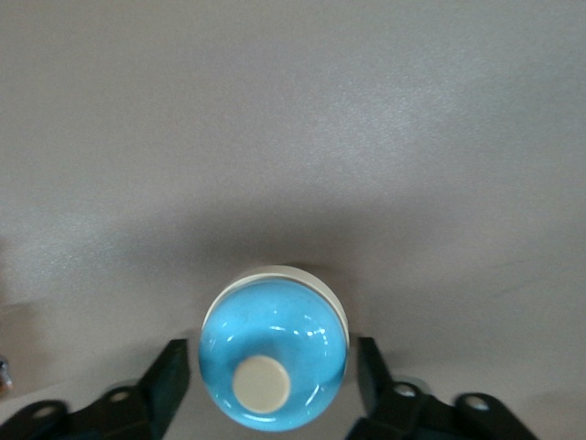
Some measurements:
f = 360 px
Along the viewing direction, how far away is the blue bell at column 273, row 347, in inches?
4.8 inches.
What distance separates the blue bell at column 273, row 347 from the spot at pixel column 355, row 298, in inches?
1.9 inches.
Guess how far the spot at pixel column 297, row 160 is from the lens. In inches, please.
5.9 inches.
